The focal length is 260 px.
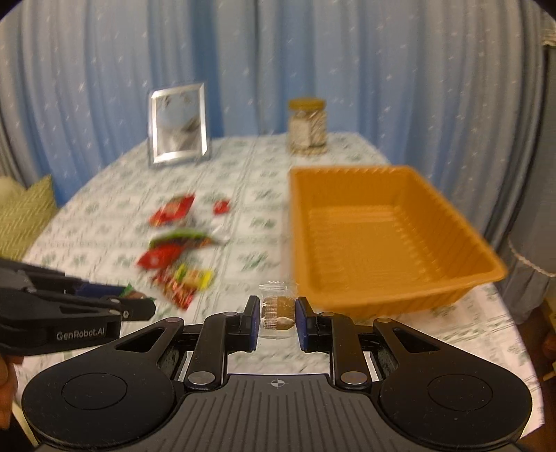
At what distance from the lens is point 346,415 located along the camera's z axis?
0.146ft

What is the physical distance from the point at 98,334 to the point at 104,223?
413mm

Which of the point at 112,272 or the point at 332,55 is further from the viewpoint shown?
the point at 332,55

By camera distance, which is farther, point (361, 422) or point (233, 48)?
point (233, 48)

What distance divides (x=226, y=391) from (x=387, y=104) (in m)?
1.017

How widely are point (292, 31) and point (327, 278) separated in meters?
0.816

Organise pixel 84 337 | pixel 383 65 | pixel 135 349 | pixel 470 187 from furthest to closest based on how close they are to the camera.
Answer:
pixel 470 187 → pixel 383 65 → pixel 84 337 → pixel 135 349

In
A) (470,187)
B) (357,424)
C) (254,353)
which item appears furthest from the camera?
(470,187)

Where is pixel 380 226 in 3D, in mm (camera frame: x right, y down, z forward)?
(156, -22, 371)

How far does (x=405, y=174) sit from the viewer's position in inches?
15.12

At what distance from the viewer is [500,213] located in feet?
3.041

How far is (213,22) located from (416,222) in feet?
2.762

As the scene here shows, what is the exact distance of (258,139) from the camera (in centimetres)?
75.6

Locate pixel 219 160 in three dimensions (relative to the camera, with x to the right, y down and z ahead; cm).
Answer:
(-14.4, -20.2, 62.4)

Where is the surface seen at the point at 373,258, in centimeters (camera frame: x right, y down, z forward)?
(12.2, 2.2, 31.7)

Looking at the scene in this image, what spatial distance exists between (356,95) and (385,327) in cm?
85.9

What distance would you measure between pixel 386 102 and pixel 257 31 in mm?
519

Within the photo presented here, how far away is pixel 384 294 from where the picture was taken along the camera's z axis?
0.623 feet

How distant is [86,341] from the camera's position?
93 millimetres

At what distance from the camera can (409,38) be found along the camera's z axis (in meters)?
0.626

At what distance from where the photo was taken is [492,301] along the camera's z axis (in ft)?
0.758

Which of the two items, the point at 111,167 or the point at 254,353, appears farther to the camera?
the point at 111,167

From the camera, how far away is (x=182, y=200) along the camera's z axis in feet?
1.380
